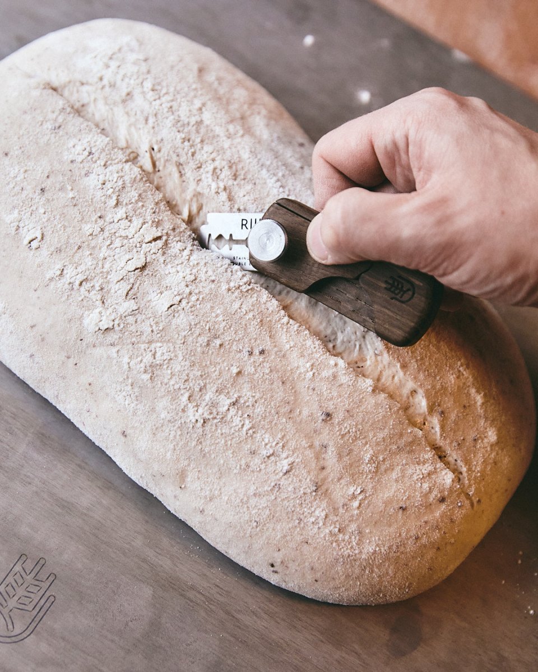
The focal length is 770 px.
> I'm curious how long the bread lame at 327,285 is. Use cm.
9.8
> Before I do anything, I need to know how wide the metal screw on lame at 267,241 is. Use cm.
1.6
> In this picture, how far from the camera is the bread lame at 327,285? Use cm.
31.1
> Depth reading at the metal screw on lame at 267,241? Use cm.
30.9
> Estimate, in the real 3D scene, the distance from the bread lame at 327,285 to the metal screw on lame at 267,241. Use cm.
3.0
